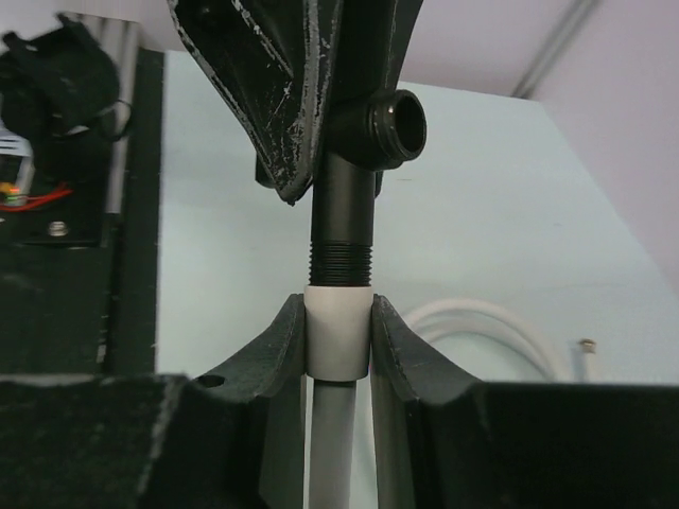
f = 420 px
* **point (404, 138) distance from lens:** 0.12 meters
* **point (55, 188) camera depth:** 0.40 meters
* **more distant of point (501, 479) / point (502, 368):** point (502, 368)
